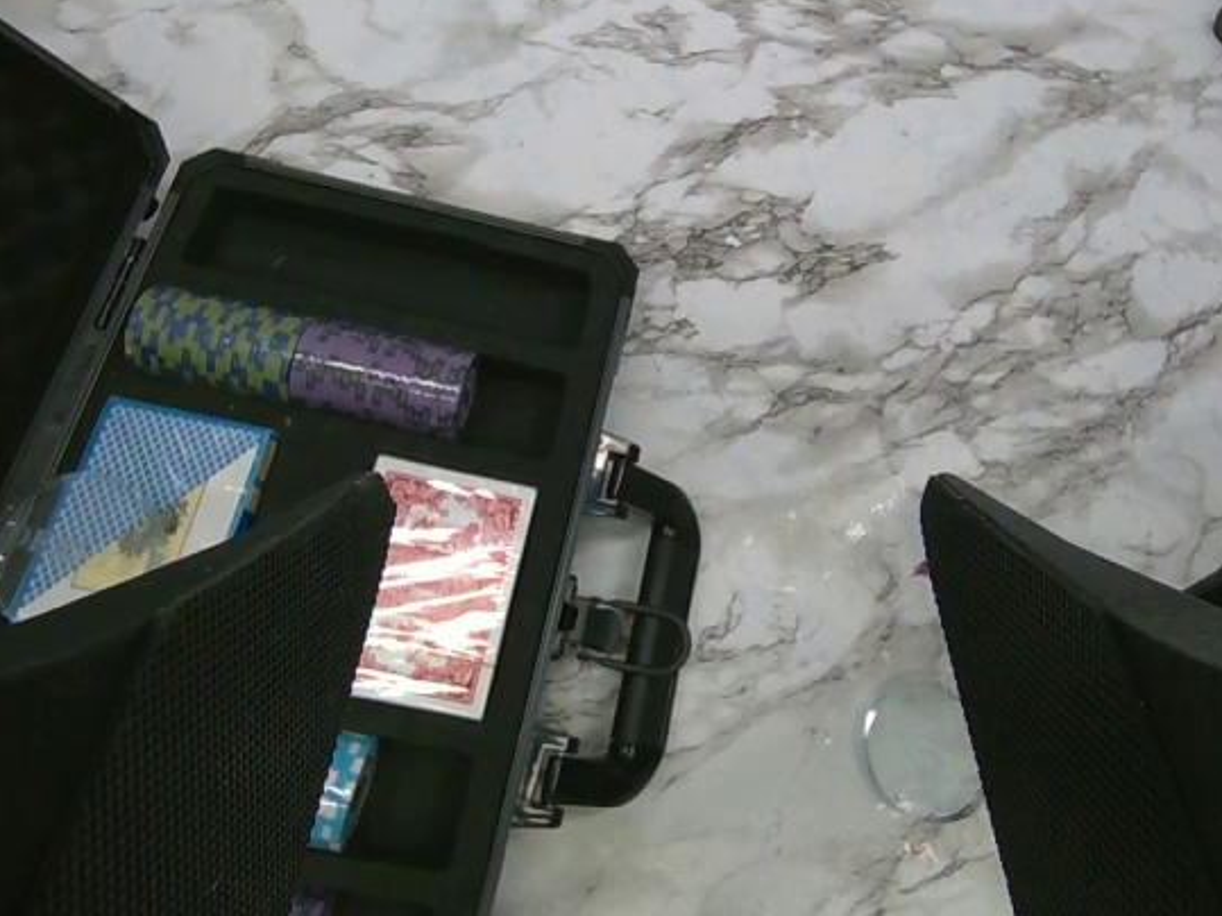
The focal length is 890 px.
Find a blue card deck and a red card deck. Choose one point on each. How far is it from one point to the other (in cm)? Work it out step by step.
Blue card deck: pixel (132, 509), depth ~ 32.9 cm
Red card deck: pixel (443, 577), depth ~ 34.4 cm
Offset across the image ~ 11.6 cm
Depth offset = 34.4 - 32.9 = 1.5 cm
Total distance = sqrt(offset across the image**2 + depth offset**2) = sqrt(11.6**2 + 1.5**2) = 11.7 cm
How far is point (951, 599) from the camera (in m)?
0.135
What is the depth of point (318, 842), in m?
0.308
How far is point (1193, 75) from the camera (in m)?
0.572
